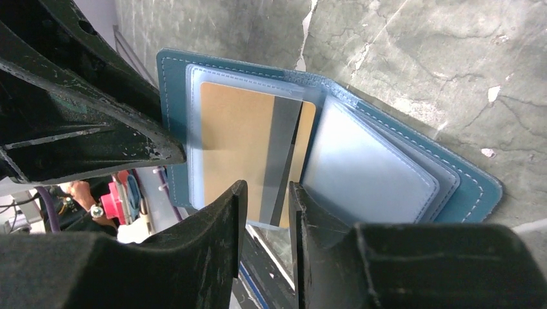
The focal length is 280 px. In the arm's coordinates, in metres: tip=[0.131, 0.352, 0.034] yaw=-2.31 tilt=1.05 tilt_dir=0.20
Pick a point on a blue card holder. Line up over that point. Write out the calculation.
Blue card holder: at (460, 197)
Where the gripper would land: (273, 186)
Error right in the picture ≈ 0.081 m
Error up in the picture ≈ 0.022 m (as if seen from straight overhead; perspective puts the point's pixel below the landing spot)
Picture right, in the arm's axes = (cos(yaw), sin(yaw)) = (cos(-2.31), sin(-2.31)) = (-0.674, -0.739)
Picture up, in the arm's axes = (-sin(yaw), cos(yaw)) = (0.739, -0.674)
Move = error right · picture right + error up · picture up = 0.081 · (-0.674, -0.739) + 0.022 · (0.739, -0.674) = (-0.038, -0.075) m
New position = tip + move = (0.131, 0.352) + (-0.038, -0.075) = (0.093, 0.277) m
Length of the move = √((-0.038)² + (-0.075)²) = 0.084 m
Lined up to begin with (within 0.02 m)? 0.084 ≥ 0.02, so no
